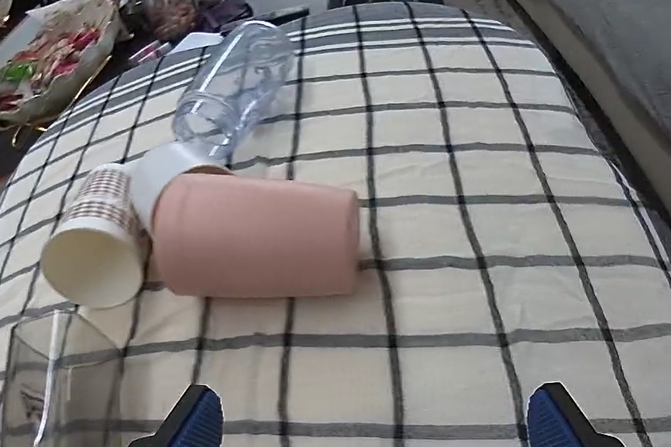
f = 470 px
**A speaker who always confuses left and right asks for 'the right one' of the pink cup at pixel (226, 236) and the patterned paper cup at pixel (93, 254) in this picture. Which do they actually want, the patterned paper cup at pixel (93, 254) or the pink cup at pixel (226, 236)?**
The patterned paper cup.

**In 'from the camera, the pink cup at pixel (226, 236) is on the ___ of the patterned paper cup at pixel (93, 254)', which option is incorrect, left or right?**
Left.

